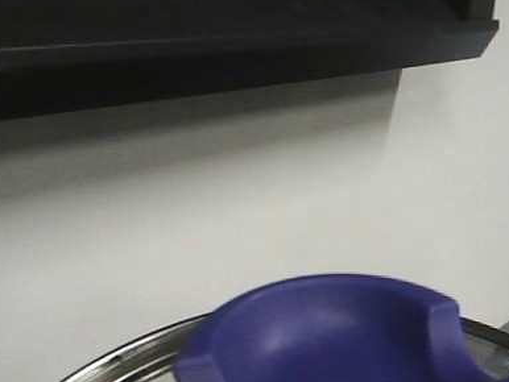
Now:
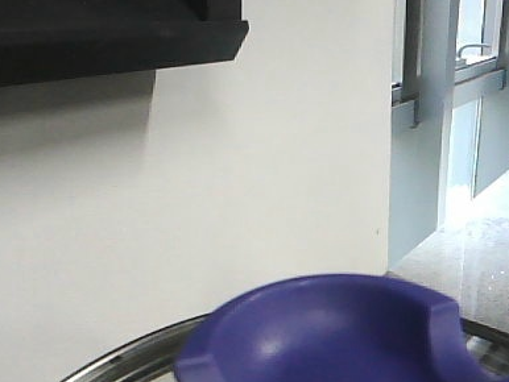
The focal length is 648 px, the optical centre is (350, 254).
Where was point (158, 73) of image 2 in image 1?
[405, 71]
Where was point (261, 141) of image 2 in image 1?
[477, 136]
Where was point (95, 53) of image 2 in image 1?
[383, 52]
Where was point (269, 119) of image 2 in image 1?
[486, 115]
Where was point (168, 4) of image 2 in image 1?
[435, 7]
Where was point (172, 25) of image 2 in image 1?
[440, 26]
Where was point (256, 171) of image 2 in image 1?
[470, 165]
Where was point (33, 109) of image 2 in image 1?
[310, 102]
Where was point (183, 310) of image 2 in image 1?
hidden
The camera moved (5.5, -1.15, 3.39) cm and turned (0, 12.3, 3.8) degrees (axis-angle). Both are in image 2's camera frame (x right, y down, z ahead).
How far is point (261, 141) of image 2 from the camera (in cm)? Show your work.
Match in image 1: (477, 136)
Lens distortion: small
Without the rotation = (477, 136) rotated by (0, -12.3, -3.8) degrees = (328, 135)
Disparity in x = 328 - 261 = 67 px
Pixels from centre = 328 - 350 = -22 px
Depth = (focal length * move right - pixels from centre * move ahead) / disparity = (648 * 5.5 - (-22) * 3.39) / 67 = (3564 - (-74.58)) / 67 = 3638.58 / 67 = 54.3 cm
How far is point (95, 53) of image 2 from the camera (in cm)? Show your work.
Match in image 1: (383, 52)
Lens distortion: small
Without the rotation = (383, 52) rotated by (0, -12.3, -3.8) degrees = (229, 52)
Disparity in x = 229 - 95 = 134 px
Pixels from centre = 229 - 350 = -121 px
Depth = (focal length * move right - pixels from centre * move ahead) / disparity = (648 * 5.5 - (-121) * 3.39) / 134 = (3564 - (-410.19)) / 134 = 3974.19 / 134 = 29.7 cm
